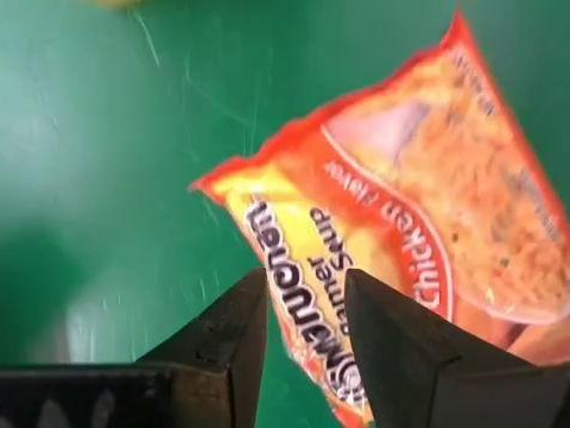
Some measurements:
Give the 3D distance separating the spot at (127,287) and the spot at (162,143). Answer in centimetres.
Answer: 8.6 cm.
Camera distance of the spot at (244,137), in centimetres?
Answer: 18.4 cm.
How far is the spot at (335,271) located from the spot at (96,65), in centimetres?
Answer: 16.4 cm.
